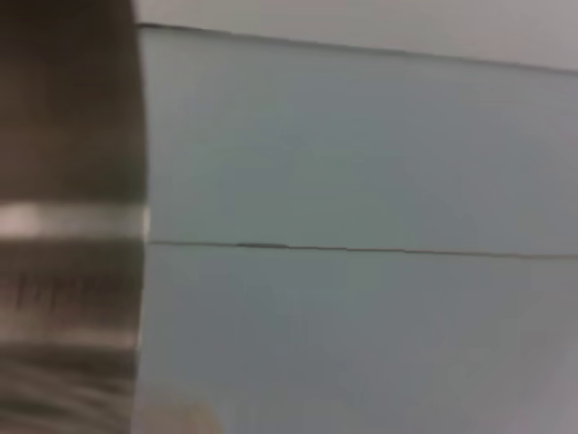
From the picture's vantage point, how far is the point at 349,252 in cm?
57.5

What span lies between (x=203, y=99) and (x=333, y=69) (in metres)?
0.205

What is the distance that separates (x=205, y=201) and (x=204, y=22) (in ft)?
1.117

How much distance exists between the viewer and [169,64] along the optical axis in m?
0.743

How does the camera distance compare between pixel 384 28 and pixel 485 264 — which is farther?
pixel 384 28

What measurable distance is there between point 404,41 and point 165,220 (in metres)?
0.482

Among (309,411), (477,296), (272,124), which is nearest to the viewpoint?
(309,411)

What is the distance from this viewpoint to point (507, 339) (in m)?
0.535

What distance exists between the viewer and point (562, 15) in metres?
0.802

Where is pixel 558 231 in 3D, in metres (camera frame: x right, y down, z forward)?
(0.309, 0.016, 0.648)

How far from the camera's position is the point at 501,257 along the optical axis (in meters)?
0.605

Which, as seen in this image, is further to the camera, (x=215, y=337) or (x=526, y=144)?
(x=526, y=144)

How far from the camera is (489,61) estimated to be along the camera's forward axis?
861 mm

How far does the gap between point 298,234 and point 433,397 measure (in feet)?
0.679

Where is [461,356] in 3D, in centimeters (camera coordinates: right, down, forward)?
(15.5, 12.9, 51.4)

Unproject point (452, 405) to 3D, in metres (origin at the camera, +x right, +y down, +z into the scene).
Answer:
(0.137, 0.163, 0.480)

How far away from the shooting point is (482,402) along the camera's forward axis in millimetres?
487

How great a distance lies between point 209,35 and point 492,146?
43.1cm

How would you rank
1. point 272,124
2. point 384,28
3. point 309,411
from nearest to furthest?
point 309,411 < point 272,124 < point 384,28

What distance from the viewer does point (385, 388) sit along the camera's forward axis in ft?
1.576

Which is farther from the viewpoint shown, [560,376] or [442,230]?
[442,230]

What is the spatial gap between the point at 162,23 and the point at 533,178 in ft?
1.825

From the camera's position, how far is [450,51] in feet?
2.773
